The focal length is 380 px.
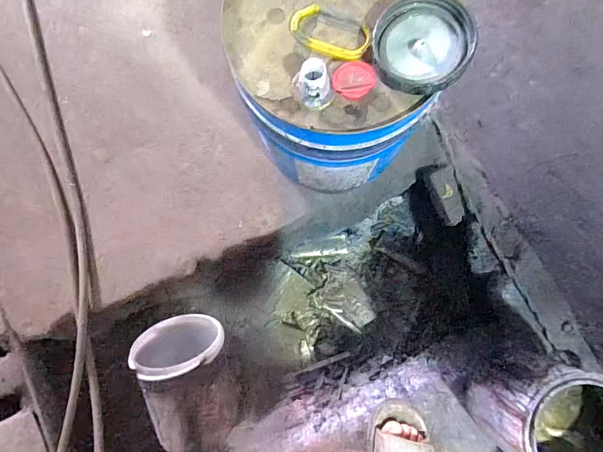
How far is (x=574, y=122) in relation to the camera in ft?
1.567

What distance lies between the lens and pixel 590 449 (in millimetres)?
550

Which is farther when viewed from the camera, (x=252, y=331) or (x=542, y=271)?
(x=252, y=331)

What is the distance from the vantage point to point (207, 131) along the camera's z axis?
0.777 metres

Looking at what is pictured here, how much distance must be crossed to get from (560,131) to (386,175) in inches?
12.52

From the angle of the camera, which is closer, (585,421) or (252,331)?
(585,421)

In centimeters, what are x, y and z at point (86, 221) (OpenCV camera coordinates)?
(-43.5, -0.9, 76.5)

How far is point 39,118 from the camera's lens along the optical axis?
788mm

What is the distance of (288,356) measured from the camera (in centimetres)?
91.0

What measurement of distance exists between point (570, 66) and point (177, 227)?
668 millimetres

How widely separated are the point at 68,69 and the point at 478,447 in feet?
3.590

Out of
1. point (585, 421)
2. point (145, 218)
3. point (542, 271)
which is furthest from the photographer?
point (145, 218)

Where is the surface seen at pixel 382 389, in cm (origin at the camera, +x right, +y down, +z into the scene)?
(16.2, 32.7, 75.5)

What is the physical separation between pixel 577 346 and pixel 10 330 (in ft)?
3.548

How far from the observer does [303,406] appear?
823 millimetres

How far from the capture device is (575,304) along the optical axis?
0.657 meters

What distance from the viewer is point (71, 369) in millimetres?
727

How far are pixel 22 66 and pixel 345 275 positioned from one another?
855mm

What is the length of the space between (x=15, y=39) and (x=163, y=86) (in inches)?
13.69

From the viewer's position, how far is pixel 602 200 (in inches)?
20.14

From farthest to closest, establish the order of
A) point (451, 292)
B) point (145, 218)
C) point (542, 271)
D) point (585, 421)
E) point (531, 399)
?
point (451, 292) → point (145, 218) → point (542, 271) → point (585, 421) → point (531, 399)

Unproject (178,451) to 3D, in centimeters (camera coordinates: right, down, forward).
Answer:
(-12.5, 22.9, 38.5)

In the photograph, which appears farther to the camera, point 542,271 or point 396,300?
point 396,300
